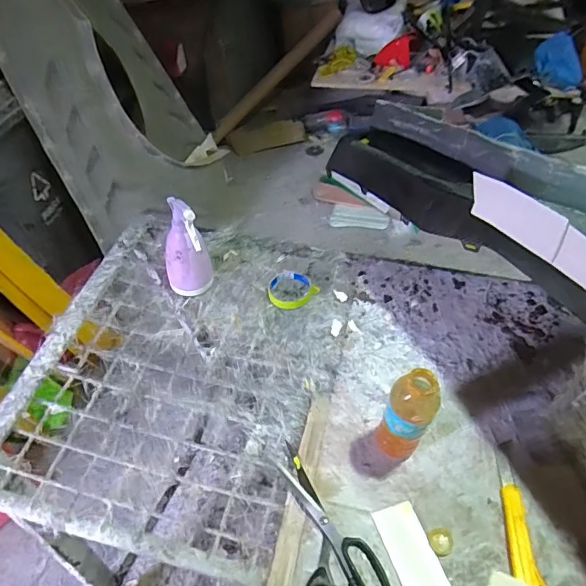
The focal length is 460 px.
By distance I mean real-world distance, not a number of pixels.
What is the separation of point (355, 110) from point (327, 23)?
1.567 ft

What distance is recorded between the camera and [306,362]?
786mm

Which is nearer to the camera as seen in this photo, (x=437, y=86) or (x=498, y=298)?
(x=498, y=298)

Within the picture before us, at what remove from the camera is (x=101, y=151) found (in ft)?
5.064

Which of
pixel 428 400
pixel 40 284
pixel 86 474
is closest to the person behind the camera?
pixel 428 400

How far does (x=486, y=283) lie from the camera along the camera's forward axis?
862 millimetres

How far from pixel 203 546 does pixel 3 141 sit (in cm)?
129.3

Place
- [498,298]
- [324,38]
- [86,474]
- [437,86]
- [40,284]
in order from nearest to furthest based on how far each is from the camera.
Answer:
[86,474] < [498,298] < [40,284] < [437,86] < [324,38]

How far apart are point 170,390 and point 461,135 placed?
60.0 cm

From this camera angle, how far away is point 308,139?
2483 mm

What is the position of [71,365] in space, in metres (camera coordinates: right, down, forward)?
(-0.374, 0.122, 0.775)

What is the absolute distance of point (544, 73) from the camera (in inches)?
78.87

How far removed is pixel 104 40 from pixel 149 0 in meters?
0.580

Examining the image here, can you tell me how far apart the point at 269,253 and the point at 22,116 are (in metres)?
1.002

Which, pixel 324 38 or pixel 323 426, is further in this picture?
pixel 324 38

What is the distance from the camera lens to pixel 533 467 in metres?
0.666

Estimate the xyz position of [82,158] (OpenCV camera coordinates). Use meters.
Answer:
(-0.696, -0.446, 1.520)

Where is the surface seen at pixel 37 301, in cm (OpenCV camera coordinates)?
(-86.5, 2.9, 155.9)

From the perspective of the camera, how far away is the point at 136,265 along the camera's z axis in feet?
3.060

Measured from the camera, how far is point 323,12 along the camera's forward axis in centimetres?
250.8

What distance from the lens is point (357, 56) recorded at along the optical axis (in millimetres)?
2272

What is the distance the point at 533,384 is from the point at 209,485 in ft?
1.724
